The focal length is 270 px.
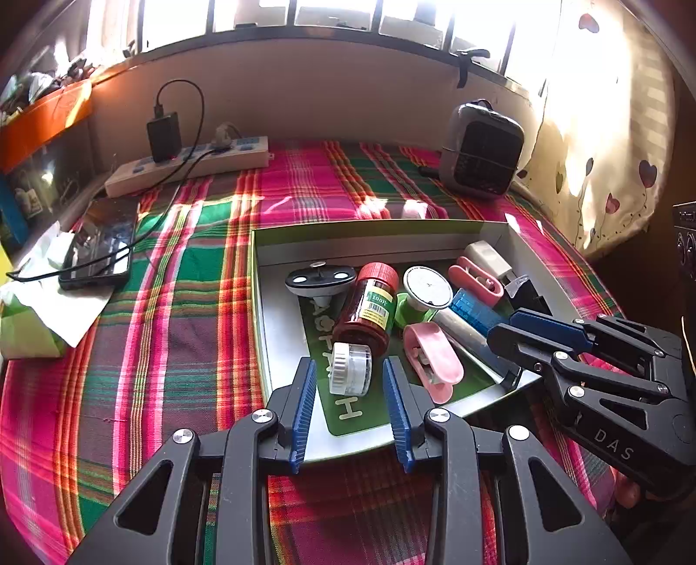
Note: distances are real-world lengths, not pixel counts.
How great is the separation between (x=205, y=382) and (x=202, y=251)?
11.5 cm

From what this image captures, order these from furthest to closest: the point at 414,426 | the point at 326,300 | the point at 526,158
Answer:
the point at 526,158, the point at 326,300, the point at 414,426

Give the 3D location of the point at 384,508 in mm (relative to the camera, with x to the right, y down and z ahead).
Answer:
(19, 108, 103)

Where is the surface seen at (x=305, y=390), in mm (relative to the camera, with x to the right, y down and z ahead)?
(-15, 36, 95)

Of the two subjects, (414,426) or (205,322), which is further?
(205,322)

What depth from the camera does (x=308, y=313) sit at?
0.174m

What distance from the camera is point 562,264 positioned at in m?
0.276

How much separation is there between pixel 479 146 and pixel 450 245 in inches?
7.13

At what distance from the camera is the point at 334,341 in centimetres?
15.0

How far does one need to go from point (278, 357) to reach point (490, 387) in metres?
0.139

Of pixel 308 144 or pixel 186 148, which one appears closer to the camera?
pixel 186 148

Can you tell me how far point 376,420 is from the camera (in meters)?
0.133

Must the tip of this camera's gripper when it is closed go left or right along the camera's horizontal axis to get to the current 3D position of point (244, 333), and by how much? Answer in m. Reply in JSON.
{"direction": "left", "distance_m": 0.065}

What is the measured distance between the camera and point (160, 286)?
171 millimetres

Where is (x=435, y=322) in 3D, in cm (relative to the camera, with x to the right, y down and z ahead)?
(5.8, 1.8, 16.8)

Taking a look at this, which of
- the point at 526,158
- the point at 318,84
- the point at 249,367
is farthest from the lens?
the point at 526,158

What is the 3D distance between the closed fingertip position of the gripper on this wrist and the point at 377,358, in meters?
0.035

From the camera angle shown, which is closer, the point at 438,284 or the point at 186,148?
the point at 438,284

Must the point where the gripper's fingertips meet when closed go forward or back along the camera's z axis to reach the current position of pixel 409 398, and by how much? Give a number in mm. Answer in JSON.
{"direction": "back", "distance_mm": 43}

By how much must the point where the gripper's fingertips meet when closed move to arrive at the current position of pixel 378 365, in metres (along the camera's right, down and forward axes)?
(0.019, 0.007, 0.026)

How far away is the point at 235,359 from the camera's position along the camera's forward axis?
14.8 centimetres

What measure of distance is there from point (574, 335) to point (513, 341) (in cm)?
4.4

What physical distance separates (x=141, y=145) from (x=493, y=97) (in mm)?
692

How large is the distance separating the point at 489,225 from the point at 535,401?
6.50 inches

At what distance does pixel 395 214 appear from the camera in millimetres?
269

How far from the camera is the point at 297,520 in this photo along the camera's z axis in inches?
3.74

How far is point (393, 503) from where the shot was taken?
10.6cm
